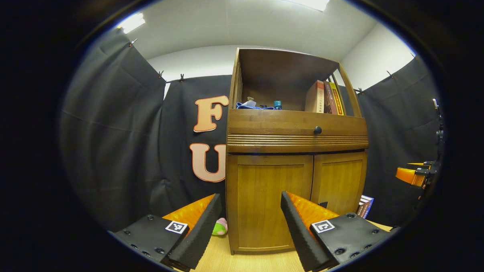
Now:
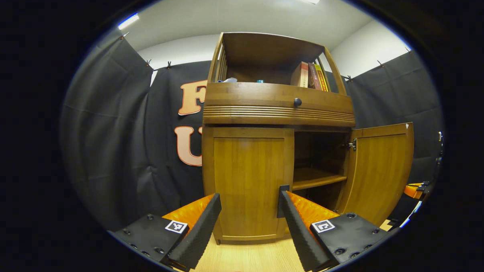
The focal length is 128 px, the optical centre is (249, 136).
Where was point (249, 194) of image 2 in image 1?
[268, 215]
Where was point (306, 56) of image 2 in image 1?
[321, 73]
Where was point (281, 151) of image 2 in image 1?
[300, 176]
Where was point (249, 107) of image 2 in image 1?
[272, 136]
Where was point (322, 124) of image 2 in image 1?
[338, 149]
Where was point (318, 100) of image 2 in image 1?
[336, 125]
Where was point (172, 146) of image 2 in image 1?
[187, 161]
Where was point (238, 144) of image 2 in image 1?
[261, 171]
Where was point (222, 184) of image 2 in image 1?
[244, 205]
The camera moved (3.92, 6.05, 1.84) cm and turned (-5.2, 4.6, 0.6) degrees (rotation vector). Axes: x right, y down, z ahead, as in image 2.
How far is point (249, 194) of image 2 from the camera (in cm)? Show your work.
In image 1: (268, 215)
Lens distortion: too large to triangulate
Depth by eye: about 36.6 cm
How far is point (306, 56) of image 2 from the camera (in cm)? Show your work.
In image 1: (321, 73)
Lens distortion: too large to triangulate
Depth by eye: about 62.1 cm
